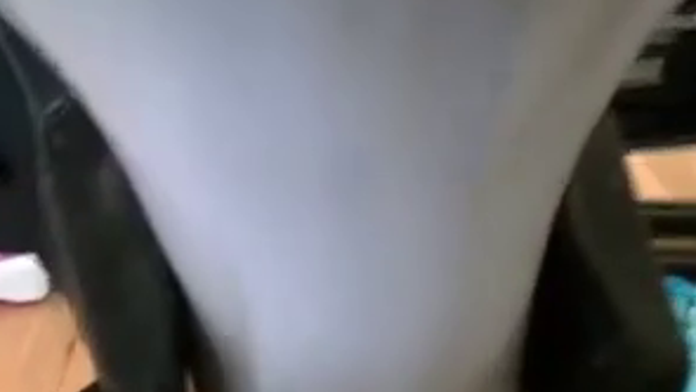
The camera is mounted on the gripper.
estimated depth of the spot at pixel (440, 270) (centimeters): 6.4
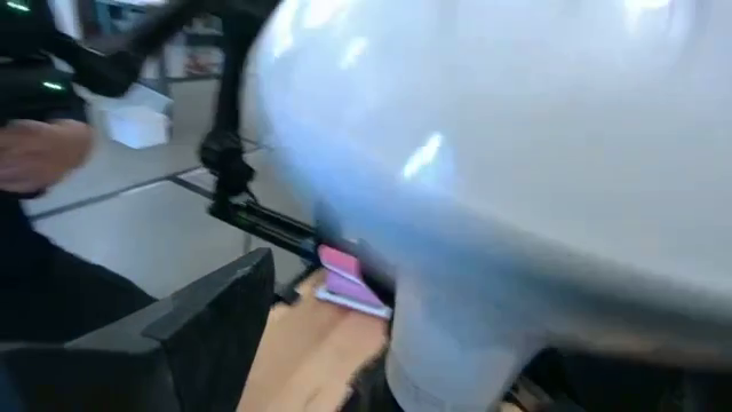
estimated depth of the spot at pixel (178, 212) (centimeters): 242.3
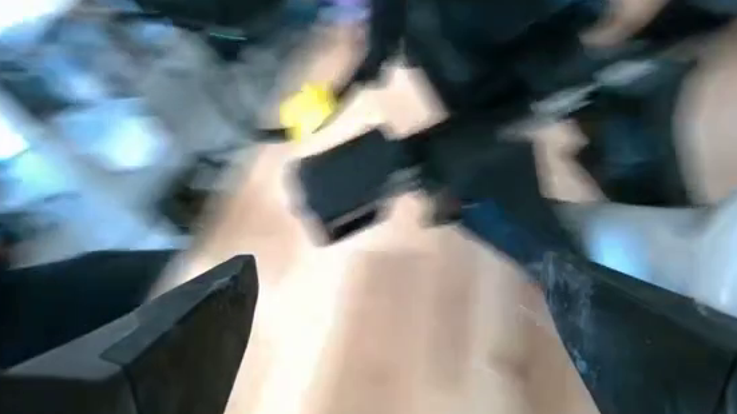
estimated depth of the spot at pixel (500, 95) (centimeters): 16.6
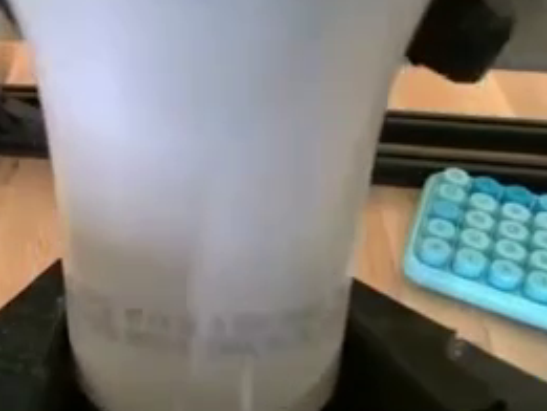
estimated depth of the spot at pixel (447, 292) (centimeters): 43.7
